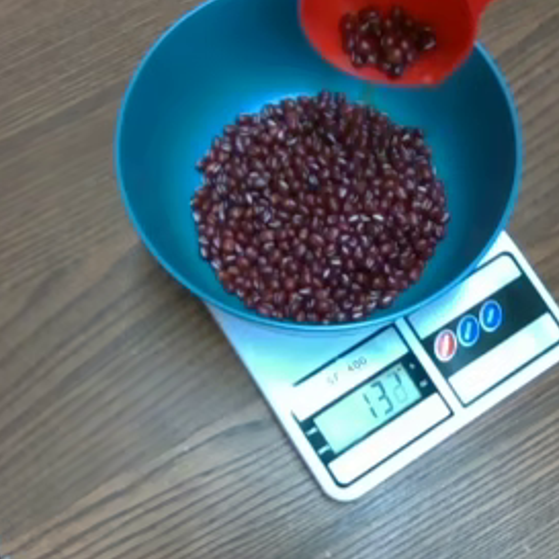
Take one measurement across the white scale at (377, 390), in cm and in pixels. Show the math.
Actual size ≈ 15.1 cm
Edge pixels: (274, 410), (521, 256)
Size in the image = sqrt((521 - 274)^2 + (410 - 256)^2) = 291 px
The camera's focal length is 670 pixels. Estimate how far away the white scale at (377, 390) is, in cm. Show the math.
Depth = focal length * actual size / size in the image = 670 * 15.1 / 291 = 34.8 cm
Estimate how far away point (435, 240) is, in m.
0.32
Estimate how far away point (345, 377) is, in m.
0.33
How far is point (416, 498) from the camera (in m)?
0.33
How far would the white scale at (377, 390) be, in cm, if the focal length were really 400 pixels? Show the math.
Depth = focal length * actual size / size in the image = 400 * 15.1 / 291 = 20.8 cm
